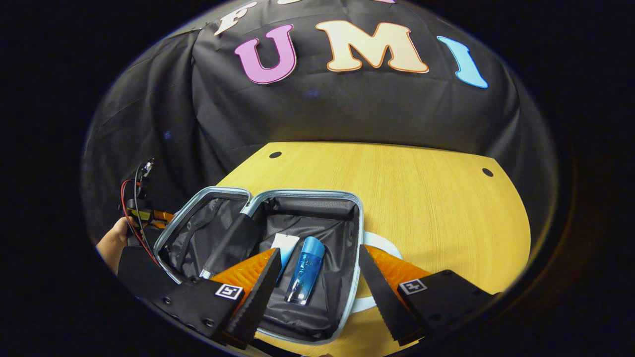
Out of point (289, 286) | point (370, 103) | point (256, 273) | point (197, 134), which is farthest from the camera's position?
point (197, 134)

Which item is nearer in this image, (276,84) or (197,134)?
(276,84)

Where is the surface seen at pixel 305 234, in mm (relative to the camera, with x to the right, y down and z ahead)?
(-28, 130, 333)

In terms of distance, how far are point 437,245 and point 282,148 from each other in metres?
0.74

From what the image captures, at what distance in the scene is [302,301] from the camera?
0.20m

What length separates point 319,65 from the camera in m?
0.44

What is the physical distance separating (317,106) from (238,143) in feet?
1.64

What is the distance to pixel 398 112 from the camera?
1.644 ft

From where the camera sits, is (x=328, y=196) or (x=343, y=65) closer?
(x=328, y=196)

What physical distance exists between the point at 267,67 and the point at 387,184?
2.257ft

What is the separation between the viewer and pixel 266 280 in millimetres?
91

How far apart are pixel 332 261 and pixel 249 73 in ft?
2.71

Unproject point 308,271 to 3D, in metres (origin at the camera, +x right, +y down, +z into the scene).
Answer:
(-0.017, 0.177, 0.239)

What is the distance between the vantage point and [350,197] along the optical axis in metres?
0.31

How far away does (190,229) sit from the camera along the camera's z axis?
326mm

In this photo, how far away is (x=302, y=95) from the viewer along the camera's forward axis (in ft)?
1.79

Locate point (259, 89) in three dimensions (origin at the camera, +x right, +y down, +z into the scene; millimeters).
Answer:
(-259, -463, 554)

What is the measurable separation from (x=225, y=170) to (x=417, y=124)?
1047 mm

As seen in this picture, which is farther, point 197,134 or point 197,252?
point 197,134

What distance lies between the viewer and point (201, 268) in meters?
0.24

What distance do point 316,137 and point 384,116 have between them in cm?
31.0

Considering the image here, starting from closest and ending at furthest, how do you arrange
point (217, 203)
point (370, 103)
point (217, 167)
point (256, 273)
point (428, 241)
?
point (256, 273), point (428, 241), point (217, 203), point (370, 103), point (217, 167)

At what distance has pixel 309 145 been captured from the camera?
71.0cm
